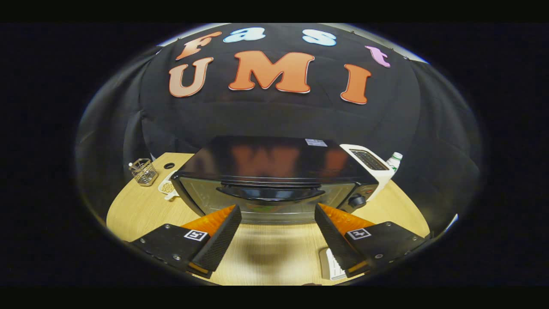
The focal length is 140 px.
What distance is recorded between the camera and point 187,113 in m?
0.576

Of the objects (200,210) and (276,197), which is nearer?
(276,197)

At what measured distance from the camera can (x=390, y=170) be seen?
1.012 feet

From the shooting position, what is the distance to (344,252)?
0.204ft

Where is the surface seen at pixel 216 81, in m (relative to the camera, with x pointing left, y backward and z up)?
(0.277, -0.491, 0.406)

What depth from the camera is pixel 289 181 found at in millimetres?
193

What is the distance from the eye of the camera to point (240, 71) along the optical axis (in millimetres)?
471

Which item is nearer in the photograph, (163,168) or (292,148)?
(292,148)

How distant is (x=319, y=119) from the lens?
23.61 inches

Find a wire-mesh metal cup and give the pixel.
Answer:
(143,171)

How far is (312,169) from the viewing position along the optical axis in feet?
0.741

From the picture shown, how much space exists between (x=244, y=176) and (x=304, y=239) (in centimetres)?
23.0

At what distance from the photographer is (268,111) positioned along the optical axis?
58.1cm

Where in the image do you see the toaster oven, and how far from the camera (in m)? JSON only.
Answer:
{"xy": [274, 171], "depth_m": 0.213}

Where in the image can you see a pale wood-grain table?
(137, 210)

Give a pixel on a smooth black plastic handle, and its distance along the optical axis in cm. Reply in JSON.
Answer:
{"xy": [271, 193], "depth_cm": 18.1}

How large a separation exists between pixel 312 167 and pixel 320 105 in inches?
18.08

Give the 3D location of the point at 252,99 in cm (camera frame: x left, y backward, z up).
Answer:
(11.1, -55.0, 30.2)

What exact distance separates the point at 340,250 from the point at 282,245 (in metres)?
0.243

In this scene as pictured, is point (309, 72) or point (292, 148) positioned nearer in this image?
point (292, 148)

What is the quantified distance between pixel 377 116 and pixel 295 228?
0.723 m
